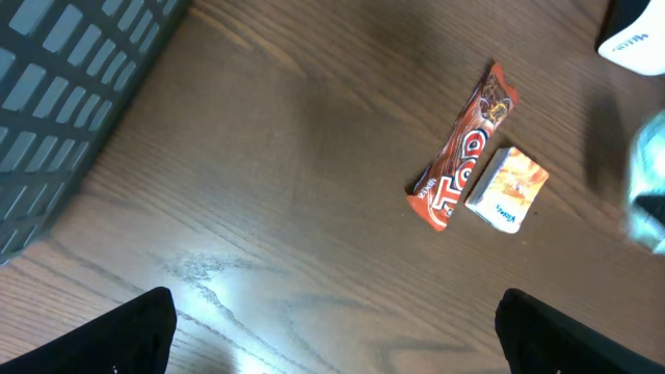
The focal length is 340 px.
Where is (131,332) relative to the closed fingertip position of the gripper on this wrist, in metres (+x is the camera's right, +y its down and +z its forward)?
(-0.045, -0.001, -0.020)

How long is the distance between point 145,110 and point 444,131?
0.296 meters

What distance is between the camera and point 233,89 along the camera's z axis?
0.326 metres

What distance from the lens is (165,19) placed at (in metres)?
0.273

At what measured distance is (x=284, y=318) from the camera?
13.06 inches

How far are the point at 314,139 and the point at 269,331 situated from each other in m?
0.194

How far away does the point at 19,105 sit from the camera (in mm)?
172

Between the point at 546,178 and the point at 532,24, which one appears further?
the point at 532,24

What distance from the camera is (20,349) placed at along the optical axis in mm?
297

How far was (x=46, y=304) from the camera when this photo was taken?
0.301m

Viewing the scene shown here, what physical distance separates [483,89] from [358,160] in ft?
0.509

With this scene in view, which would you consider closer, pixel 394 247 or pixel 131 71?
pixel 131 71

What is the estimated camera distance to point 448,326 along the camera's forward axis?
1.169ft

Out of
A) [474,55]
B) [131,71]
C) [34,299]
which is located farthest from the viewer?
[474,55]

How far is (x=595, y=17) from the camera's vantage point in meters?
0.385

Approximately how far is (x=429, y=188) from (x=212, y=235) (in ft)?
0.705

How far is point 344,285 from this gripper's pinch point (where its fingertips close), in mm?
254

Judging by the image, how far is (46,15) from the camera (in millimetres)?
159

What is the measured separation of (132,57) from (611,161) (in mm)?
498

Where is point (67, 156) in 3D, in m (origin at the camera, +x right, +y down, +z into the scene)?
(-0.199, -0.023, 0.247)

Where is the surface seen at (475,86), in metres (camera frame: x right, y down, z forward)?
(0.151, -0.109, 0.363)

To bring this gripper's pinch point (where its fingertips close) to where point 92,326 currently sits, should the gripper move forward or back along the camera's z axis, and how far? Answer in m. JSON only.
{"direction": "back", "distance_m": 0.027}

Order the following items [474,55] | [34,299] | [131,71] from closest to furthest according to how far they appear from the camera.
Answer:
[131,71], [34,299], [474,55]

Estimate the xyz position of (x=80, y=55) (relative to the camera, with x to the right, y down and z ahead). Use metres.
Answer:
(-0.150, -0.078, 0.196)

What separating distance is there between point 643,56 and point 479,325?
34.2 cm

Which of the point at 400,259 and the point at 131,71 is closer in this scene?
the point at 131,71

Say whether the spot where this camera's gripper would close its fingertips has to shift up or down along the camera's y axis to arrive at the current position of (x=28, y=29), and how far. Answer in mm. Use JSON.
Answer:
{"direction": "up", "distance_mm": 106}
